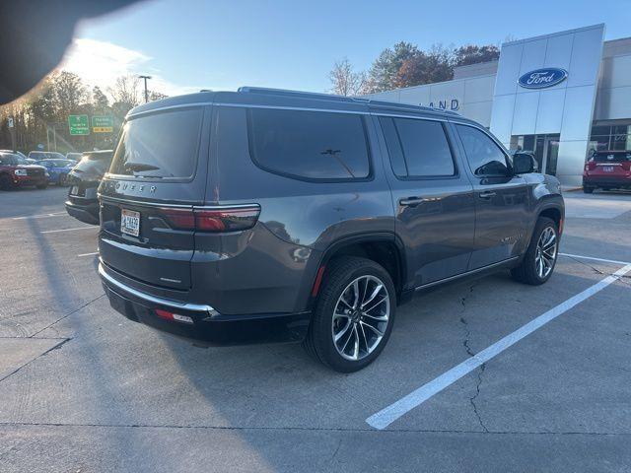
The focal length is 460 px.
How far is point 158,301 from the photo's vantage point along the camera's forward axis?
9.80 feet

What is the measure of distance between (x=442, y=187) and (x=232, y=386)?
2.40 metres

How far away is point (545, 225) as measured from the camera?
18.1 feet

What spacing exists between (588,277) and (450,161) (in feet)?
10.4

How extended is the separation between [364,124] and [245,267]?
156 centimetres

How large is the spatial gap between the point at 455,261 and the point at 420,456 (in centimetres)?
212

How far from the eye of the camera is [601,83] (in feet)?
74.6

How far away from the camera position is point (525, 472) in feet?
8.03

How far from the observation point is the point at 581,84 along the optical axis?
869 inches

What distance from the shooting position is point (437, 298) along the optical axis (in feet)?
17.1

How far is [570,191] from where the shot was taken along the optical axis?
20.2 meters

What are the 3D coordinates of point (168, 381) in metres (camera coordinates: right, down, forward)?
(-1.08, 1.07, 3.41)

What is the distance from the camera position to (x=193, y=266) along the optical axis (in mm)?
2779

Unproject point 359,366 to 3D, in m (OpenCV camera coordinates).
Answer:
(0.33, 0.99, 3.52)

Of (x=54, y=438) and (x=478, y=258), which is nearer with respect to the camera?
(x=54, y=438)

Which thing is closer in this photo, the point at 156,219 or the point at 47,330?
the point at 156,219

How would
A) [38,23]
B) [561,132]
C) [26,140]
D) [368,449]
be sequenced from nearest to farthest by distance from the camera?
[368,449]
[38,23]
[561,132]
[26,140]

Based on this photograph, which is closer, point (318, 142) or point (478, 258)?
point (318, 142)

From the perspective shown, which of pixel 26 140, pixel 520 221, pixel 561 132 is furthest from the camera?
pixel 26 140

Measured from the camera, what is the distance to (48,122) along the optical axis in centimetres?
5531

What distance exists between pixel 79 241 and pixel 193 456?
6.97 m

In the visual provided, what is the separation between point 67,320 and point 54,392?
4.91 feet

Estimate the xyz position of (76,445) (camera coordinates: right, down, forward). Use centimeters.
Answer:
(-138, 121, 268)
